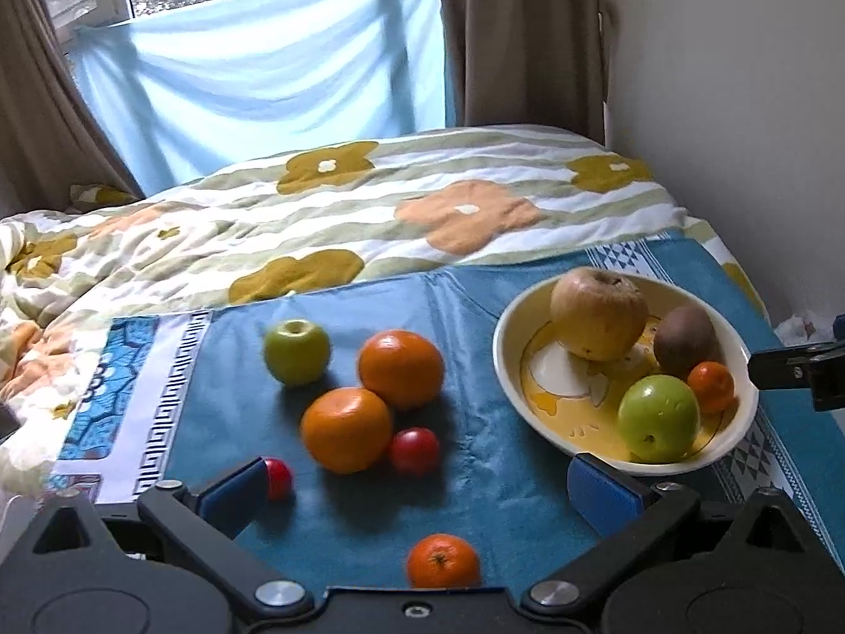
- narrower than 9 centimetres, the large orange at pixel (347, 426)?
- Yep.
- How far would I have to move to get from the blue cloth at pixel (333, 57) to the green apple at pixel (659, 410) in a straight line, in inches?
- About 60.4 inches.
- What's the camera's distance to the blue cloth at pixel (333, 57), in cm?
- About 130.9 centimetres.
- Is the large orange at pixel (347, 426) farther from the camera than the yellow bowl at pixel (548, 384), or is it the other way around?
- The yellow bowl.
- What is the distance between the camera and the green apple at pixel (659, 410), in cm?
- About 24.5 centimetres.
